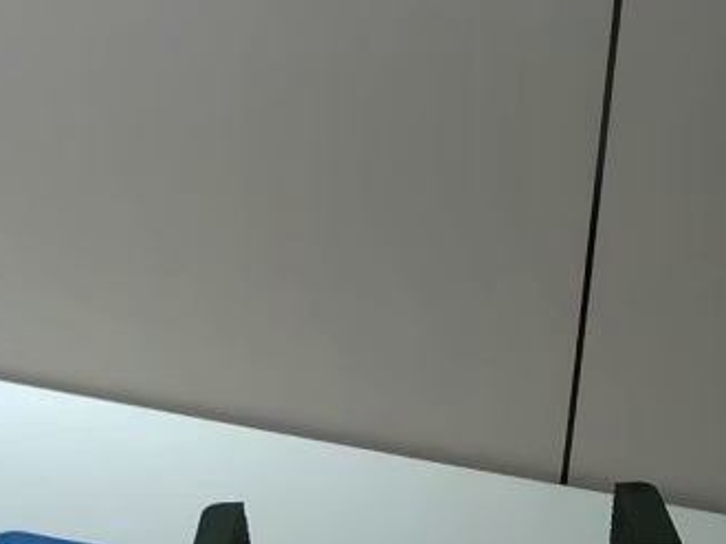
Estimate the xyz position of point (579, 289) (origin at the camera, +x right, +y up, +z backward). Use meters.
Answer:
(0.129, -0.011, -0.511)

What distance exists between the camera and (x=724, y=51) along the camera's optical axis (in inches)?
17.42

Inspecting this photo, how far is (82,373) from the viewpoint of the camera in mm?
658

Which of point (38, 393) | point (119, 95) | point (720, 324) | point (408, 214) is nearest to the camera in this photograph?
point (720, 324)

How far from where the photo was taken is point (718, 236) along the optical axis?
1.555 feet

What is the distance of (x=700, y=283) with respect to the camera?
1.595 ft

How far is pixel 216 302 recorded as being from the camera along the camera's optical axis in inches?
23.53

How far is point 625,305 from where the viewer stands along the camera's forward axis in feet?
1.66

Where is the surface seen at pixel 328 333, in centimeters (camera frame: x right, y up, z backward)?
(-2.2, -4.1, -57.7)

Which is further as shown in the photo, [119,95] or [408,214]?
[119,95]

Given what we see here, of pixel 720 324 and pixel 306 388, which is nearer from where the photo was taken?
pixel 720 324

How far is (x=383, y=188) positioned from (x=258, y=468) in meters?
0.20

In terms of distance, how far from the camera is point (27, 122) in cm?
59.7

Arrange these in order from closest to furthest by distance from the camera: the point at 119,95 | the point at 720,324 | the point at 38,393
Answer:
1. the point at 720,324
2. the point at 119,95
3. the point at 38,393

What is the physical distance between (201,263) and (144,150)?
8.2cm

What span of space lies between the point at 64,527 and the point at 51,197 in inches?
8.98

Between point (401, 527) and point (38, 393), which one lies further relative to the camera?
point (38, 393)

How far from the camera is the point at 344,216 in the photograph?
0.55 meters

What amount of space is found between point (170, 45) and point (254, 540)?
0.30 metres

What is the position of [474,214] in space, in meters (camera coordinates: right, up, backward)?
(0.067, 0.034, -0.518)

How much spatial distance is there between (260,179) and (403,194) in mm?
94

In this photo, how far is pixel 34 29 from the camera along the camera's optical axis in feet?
1.88

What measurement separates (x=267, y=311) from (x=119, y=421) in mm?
137
